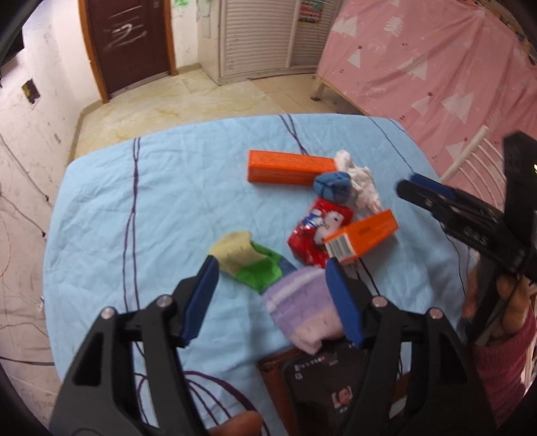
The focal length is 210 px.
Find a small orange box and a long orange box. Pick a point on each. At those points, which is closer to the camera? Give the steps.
Small orange box: pixel (361, 237), depth: about 14.2 cm
Long orange box: pixel (288, 167), depth: about 19.7 cm
Comparison: 14.2 < 19.7
Answer: small orange box
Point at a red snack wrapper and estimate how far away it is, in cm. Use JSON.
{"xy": [315, 231], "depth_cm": 16.5}
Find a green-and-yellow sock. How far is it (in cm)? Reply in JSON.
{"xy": [250, 262], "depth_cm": 15.4}
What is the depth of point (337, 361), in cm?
11.8
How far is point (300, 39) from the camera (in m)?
1.593
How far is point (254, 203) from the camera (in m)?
0.200
